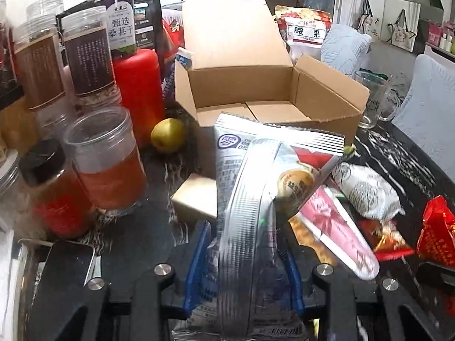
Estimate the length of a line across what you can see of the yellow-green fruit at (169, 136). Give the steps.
Actual span ≈ 5.3 cm
Edge pixels: (159, 121), (179, 150)
Apparent span = √((179 − 159)² + (150 − 121)²) = 35 px
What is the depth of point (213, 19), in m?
0.455
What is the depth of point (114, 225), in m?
0.236
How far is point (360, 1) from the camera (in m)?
1.496
